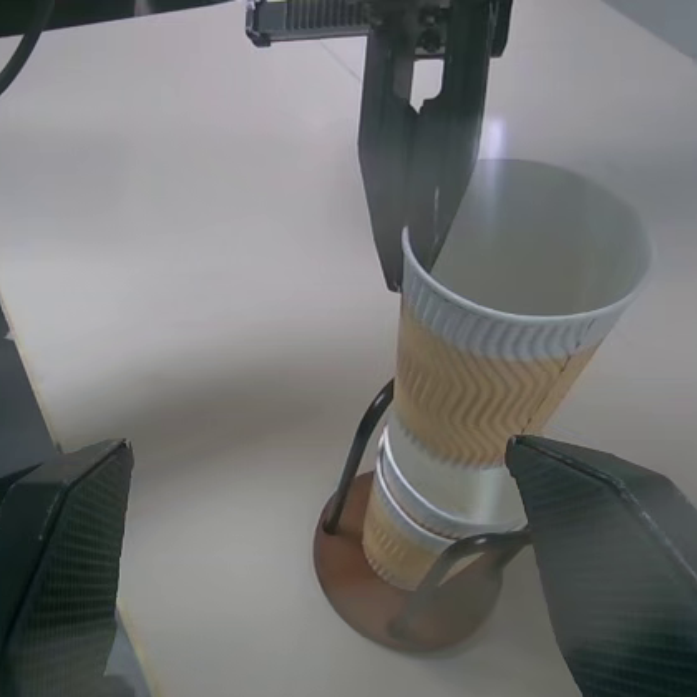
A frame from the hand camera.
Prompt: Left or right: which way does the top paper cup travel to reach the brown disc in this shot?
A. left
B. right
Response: A. left

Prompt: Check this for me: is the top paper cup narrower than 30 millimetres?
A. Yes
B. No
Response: B. No

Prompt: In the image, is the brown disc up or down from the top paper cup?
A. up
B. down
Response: B. down

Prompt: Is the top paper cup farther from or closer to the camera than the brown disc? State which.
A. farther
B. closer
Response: B. closer

